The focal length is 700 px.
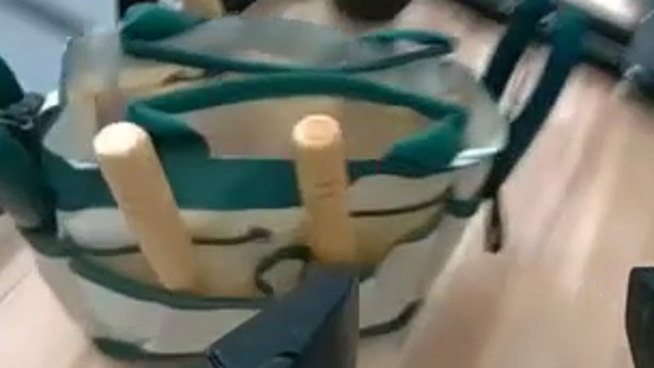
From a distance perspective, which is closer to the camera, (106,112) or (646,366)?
(646,366)

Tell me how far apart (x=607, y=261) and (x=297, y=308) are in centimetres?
42.5

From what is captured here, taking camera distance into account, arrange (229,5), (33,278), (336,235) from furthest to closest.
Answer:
(229,5) > (33,278) > (336,235)

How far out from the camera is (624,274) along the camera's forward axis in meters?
0.458

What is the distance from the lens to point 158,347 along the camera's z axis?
0.340m

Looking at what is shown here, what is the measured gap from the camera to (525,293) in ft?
1.426

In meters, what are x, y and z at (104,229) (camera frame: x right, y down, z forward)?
(-0.081, 0.017, 0.273)

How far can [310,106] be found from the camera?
0.314m

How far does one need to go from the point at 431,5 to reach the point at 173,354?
409mm

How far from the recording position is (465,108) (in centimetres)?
30.6

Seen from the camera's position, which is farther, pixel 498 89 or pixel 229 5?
pixel 229 5

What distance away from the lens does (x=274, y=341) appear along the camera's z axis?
0.080m

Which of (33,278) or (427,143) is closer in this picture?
(427,143)

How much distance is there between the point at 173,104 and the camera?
29.1cm

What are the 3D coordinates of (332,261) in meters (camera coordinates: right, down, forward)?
(0.003, 0.033, 0.297)

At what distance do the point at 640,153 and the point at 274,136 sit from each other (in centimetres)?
36.6

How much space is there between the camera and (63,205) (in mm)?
271

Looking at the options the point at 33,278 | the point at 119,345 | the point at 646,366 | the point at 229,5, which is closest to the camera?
the point at 646,366

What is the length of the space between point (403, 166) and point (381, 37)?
8.6 cm

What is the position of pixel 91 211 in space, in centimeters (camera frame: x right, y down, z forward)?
(-8.5, 1.0, 27.0)

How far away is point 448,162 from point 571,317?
19.7 centimetres

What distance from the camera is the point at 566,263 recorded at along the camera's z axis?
45.6cm

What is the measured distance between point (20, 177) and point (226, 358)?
8.06 inches
